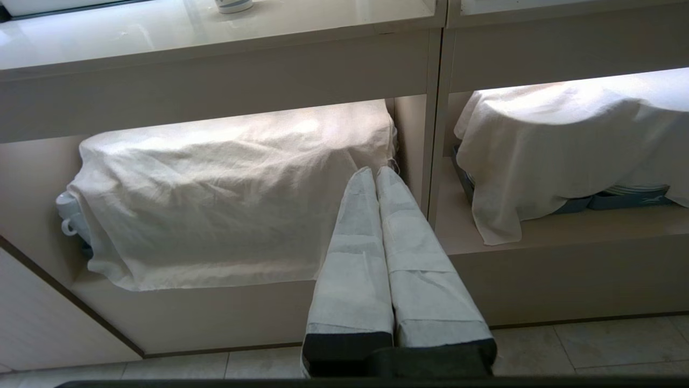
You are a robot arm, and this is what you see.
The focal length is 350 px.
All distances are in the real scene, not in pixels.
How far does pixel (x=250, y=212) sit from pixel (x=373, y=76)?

42.5 centimetres.

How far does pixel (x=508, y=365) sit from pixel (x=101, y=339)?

111.4 centimetres.

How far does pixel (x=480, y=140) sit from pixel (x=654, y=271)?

55.2 centimetres.

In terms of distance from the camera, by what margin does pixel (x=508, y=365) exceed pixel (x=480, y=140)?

21.2 centimetres.

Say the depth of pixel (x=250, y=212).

76.1 centimetres.

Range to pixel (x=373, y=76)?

47.1 centimetres.

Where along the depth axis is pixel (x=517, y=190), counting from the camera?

73.9 centimetres.

